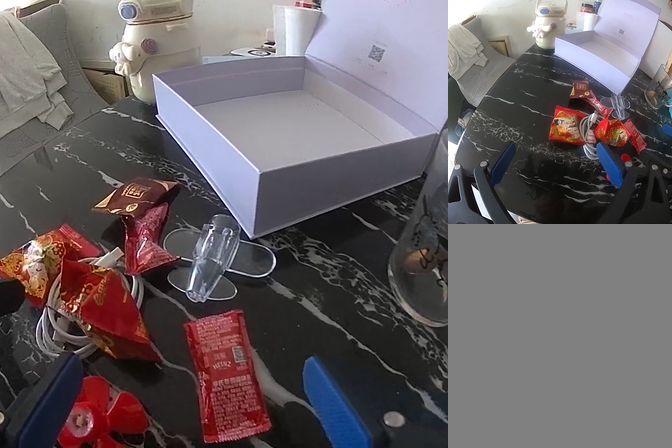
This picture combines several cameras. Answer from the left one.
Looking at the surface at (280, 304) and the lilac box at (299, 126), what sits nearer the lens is the surface at (280, 304).
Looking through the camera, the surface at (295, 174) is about 19.0 cm away.
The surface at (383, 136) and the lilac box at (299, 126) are 10.2 cm apart.
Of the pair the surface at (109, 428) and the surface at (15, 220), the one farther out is the surface at (15, 220).
